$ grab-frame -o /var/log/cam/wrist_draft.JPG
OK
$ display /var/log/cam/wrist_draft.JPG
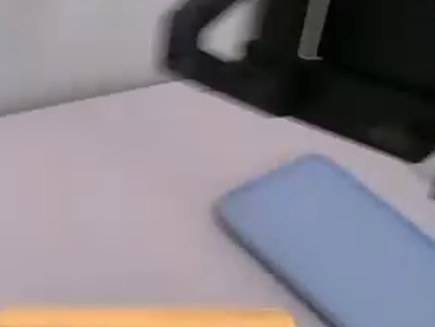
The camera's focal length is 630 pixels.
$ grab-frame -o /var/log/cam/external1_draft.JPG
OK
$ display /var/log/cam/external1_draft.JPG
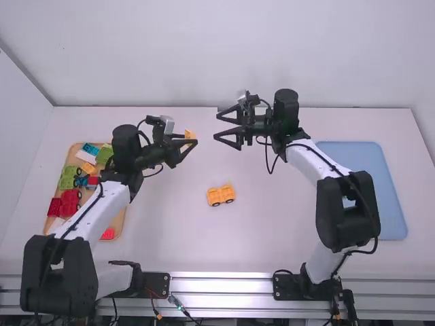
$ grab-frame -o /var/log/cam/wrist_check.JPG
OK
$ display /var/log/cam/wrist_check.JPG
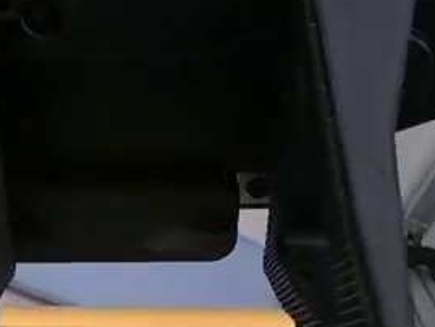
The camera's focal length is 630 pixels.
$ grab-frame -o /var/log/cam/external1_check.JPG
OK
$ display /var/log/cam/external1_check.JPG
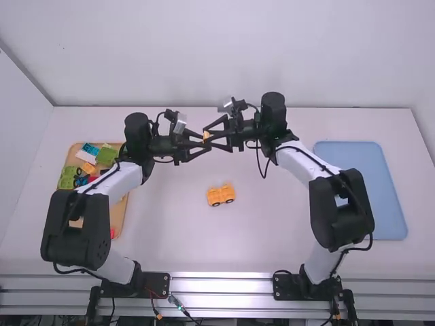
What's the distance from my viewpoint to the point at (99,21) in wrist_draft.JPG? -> 25.0 in.
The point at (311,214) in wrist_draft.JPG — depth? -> 27.9 in.
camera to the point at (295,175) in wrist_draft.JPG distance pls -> 29.9 in.
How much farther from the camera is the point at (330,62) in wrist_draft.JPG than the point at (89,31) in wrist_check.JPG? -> 3.9 in.
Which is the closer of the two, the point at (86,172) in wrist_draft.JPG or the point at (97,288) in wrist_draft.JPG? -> The point at (97,288) in wrist_draft.JPG.
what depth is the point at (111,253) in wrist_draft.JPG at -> 19.9 in.
